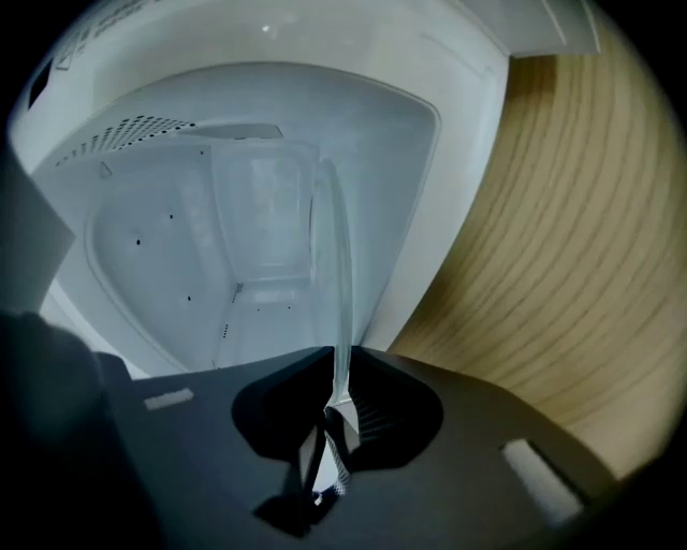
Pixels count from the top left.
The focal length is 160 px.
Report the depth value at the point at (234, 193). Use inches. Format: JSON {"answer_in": 9.2}
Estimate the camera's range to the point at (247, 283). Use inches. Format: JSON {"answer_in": 13.3}
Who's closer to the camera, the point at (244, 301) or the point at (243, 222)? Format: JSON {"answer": "point at (243, 222)"}
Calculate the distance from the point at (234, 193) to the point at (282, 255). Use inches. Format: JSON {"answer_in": 5.9}
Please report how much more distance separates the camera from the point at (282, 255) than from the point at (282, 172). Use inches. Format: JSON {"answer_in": 3.7}
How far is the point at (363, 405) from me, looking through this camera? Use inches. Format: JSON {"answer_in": 3.4}
